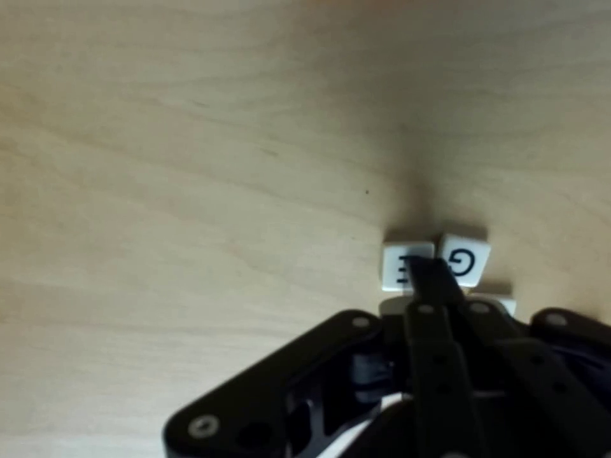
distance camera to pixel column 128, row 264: 166 millimetres
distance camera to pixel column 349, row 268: 170 millimetres
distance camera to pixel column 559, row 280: 175 millimetres
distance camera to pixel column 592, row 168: 158 millimetres
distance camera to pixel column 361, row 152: 153 millimetres
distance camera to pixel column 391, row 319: 131 millimetres
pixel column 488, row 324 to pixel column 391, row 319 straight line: 27 millimetres
